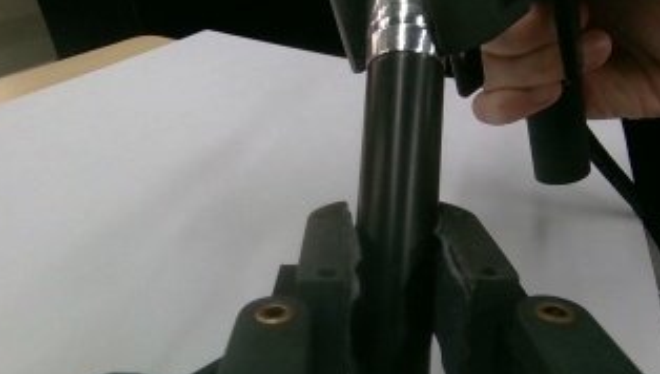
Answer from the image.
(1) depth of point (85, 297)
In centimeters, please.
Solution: Somewhere near 22.0 cm.
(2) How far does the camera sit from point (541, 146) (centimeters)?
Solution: Roughly 22.1 cm from the viewpoint.
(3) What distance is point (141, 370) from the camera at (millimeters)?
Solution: Roughly 188 mm from the viewpoint.
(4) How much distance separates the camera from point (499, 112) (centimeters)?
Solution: 21.0 cm or so.
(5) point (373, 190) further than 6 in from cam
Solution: no
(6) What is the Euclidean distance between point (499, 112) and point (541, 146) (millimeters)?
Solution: 31 mm or so.
